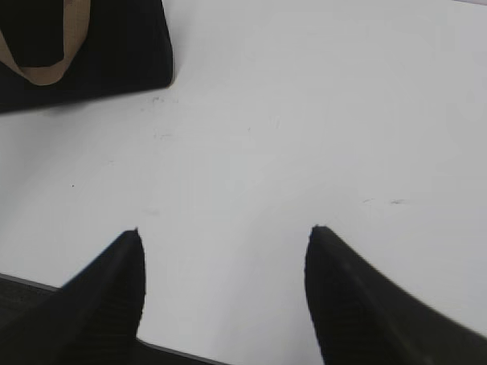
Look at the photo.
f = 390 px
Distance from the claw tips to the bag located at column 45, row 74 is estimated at 378 mm.
